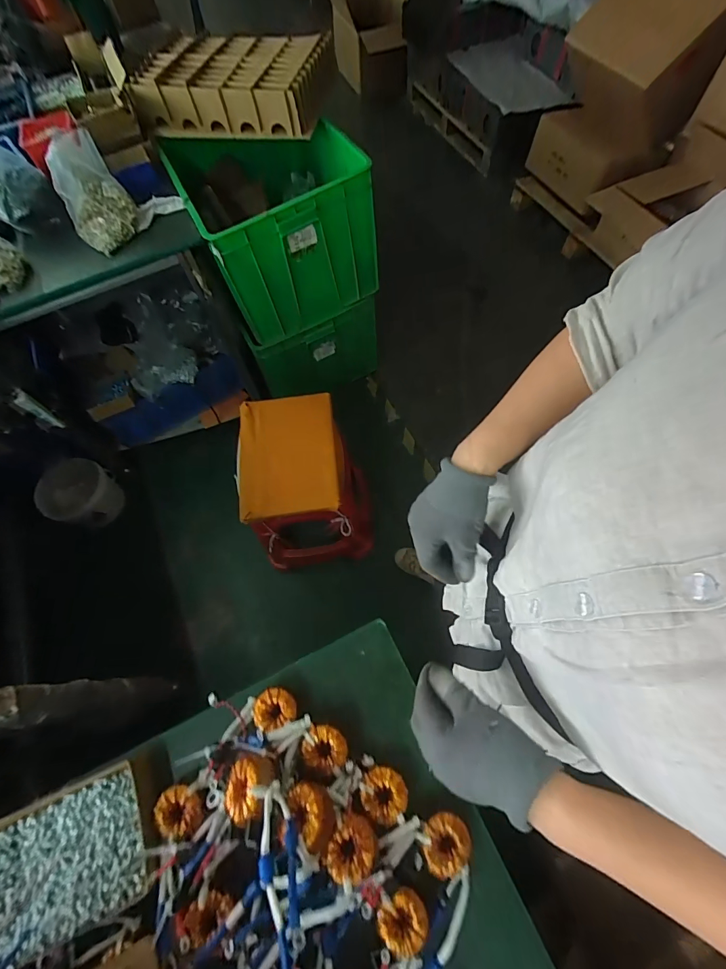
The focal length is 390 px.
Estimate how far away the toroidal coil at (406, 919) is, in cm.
42.8
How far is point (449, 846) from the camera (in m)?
0.44
